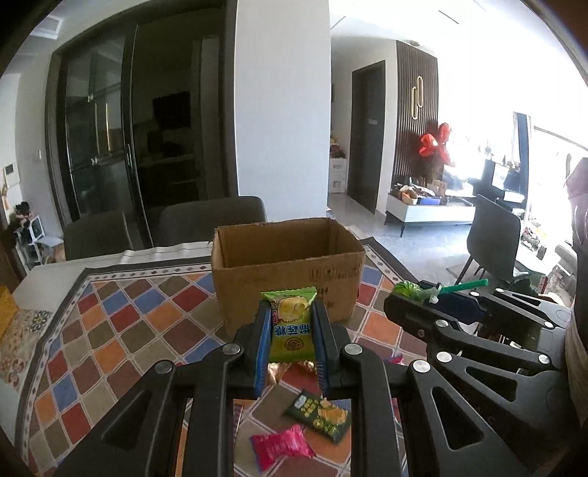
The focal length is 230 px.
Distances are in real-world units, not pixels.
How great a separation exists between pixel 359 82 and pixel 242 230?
11.511 ft

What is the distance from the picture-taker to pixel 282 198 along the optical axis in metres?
1.45

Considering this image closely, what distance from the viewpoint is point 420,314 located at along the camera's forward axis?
11.4cm

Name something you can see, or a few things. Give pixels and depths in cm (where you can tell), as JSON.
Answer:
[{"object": "bench", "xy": [121, 293], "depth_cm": 44.7}, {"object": "cardboard box", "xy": [287, 257]}, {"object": "green candy packet", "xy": [291, 330], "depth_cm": 11.2}]

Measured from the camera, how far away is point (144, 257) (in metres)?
0.60

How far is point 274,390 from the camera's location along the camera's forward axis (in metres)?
0.28

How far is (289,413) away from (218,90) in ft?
5.10

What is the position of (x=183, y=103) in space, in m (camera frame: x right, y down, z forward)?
(-1.426, -1.929, 2.273)

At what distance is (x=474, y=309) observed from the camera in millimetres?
107

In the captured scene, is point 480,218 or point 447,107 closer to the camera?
point 480,218

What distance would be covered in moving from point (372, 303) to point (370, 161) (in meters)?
3.07

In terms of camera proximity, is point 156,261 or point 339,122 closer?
point 156,261

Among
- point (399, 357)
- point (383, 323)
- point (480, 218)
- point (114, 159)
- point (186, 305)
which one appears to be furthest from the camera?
point (114, 159)

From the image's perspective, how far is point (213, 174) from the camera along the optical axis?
1.45 meters

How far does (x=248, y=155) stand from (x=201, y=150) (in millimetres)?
414

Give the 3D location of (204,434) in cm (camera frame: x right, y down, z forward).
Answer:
(-2.3, 4.8, 4.1)

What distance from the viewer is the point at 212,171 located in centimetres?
143.6

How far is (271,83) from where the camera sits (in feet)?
3.47
